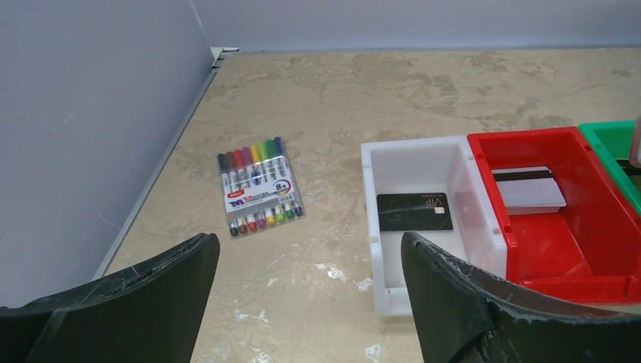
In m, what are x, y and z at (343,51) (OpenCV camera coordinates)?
(0.038, -0.275, 0.671)

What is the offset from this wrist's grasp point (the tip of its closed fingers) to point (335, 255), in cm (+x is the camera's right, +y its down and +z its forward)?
(1.9, 5.9, 23.4)

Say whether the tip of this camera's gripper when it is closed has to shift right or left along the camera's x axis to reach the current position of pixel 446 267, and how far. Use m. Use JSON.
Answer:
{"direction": "right", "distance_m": 0.045}

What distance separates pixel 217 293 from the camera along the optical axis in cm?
37.2

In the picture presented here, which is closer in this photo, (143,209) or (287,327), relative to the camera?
(287,327)

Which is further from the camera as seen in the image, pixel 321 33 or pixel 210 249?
pixel 321 33

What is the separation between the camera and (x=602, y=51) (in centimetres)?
54.5

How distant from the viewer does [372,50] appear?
25.89 inches

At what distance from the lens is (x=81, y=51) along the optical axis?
41.3cm

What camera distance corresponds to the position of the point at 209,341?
34.1 cm

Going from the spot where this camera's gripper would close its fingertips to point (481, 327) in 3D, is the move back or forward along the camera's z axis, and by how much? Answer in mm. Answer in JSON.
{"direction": "back", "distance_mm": 74}

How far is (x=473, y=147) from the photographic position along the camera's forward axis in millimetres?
354

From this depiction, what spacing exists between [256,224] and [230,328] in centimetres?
12.3

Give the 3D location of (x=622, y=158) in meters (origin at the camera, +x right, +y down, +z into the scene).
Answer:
(0.348, -0.031, 0.377)

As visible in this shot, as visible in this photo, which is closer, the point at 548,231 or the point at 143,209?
the point at 548,231

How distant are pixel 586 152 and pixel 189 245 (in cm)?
39.1

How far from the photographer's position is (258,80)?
60.9 centimetres

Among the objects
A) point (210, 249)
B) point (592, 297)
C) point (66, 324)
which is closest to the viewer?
point (66, 324)

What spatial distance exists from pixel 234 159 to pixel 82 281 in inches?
10.01

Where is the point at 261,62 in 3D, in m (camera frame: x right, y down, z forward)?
(-0.128, -0.244, 0.646)

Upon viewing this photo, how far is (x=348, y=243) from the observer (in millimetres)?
390

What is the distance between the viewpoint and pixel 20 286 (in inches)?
14.00

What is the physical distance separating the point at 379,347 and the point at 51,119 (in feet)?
1.480

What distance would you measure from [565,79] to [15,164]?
0.755 meters

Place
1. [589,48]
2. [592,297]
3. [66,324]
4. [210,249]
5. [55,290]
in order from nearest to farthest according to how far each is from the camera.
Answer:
1. [66,324]
2. [210,249]
3. [592,297]
4. [55,290]
5. [589,48]

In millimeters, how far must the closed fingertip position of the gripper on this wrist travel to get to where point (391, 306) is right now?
195

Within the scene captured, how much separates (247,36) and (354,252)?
0.536m
